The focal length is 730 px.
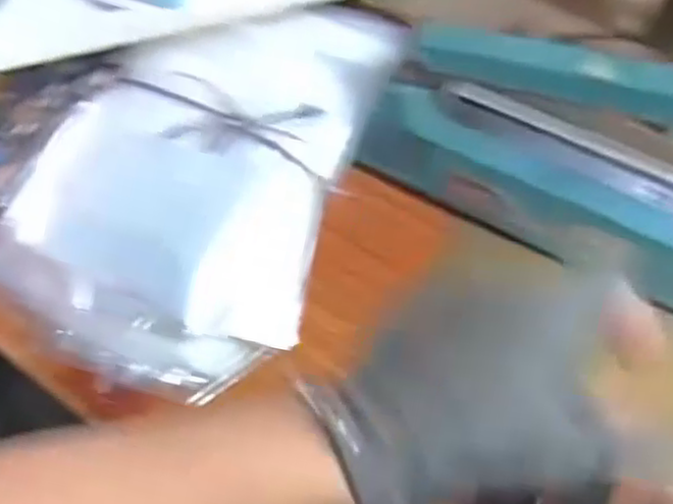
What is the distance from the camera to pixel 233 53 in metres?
0.647

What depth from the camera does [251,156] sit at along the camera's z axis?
58.2 cm

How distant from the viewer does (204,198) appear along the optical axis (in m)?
0.566

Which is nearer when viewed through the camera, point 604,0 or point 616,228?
point 616,228

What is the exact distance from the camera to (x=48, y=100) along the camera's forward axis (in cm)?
61.9

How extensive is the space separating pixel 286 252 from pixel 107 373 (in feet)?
0.550

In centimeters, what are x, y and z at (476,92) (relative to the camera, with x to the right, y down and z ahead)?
(9.8, -11.7, 60.4)

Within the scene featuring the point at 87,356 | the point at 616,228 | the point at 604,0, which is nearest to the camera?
the point at 87,356

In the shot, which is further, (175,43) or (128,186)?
(175,43)

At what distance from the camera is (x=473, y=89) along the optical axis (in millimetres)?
604

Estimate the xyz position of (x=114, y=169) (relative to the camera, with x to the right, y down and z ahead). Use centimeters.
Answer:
(-17.1, -6.3, 54.8)

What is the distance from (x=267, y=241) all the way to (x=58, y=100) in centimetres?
22.9

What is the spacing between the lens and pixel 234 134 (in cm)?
58.6

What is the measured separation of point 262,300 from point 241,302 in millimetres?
17

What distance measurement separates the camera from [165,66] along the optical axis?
626 mm

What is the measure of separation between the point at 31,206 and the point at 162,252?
106 mm

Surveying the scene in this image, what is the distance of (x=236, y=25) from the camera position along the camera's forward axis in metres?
0.655

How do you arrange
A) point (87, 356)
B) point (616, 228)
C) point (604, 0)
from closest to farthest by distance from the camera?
point (87, 356) < point (616, 228) < point (604, 0)

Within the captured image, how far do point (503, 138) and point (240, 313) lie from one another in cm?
24.1

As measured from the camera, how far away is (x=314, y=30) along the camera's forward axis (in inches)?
26.14

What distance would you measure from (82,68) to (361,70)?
0.239 metres

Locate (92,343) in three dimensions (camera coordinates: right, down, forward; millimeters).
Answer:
(-186, 69, 527)
